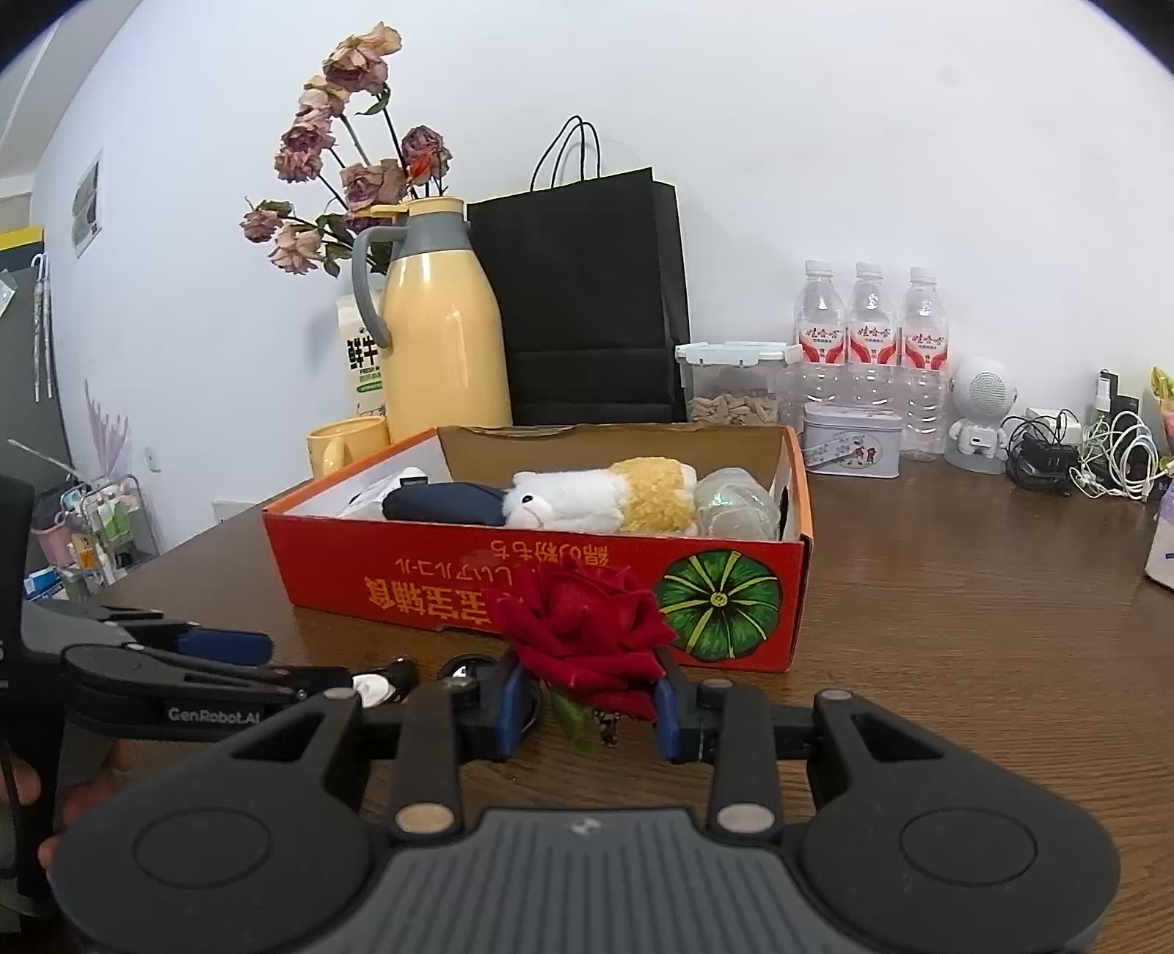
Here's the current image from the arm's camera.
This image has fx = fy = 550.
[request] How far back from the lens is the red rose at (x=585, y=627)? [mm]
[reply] 126mm
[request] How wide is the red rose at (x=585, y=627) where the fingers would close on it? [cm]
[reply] 4.3cm
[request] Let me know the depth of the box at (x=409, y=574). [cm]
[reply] 29.1cm
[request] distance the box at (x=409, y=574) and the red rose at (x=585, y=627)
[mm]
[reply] 191mm
